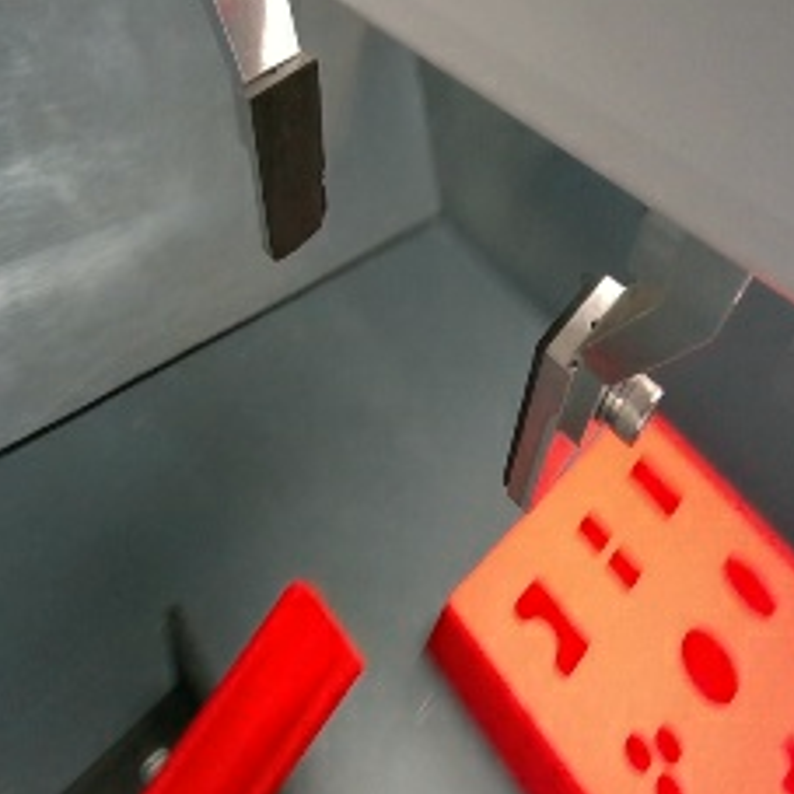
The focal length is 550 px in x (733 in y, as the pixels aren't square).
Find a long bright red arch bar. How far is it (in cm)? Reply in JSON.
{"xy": [218, 781], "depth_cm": 22.7}
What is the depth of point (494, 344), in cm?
51.2
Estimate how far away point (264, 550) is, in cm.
36.0
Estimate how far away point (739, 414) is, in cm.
45.4
